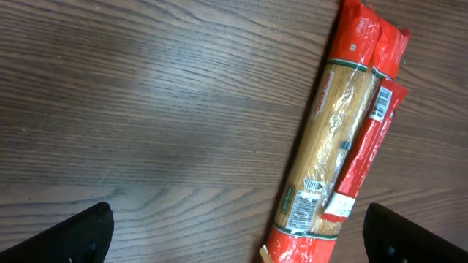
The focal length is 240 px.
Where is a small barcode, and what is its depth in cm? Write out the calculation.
Position in the image: (382, 101)
Opposite edges: (376, 119), (387, 89)
Apparent span = sqrt((387 - 376)^2 + (119 - 89)^2) = 32 px
Real span ≈ 3.2 cm
Distance = focal length * real span / apparent span = 240 * 3.2 / 32 = 24.0 cm
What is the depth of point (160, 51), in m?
0.190
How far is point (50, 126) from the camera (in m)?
0.174
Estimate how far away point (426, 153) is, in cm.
35.0
